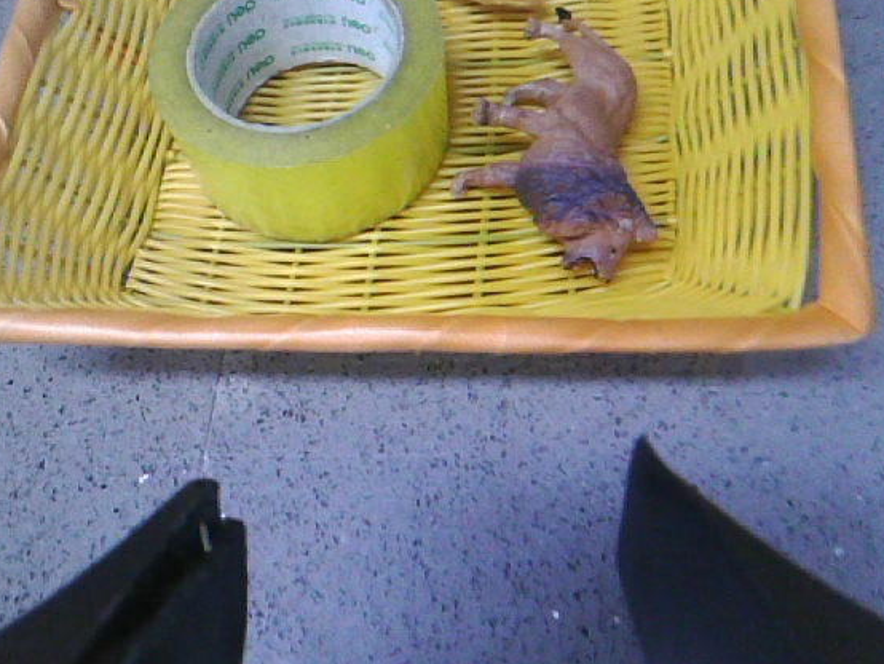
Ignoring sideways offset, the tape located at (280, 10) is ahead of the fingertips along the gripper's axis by 9.9 inches.
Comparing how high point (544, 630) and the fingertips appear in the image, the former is lower.
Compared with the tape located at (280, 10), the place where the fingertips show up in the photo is lower.
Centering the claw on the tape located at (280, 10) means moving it 2.3 inches left and 2.9 inches up.
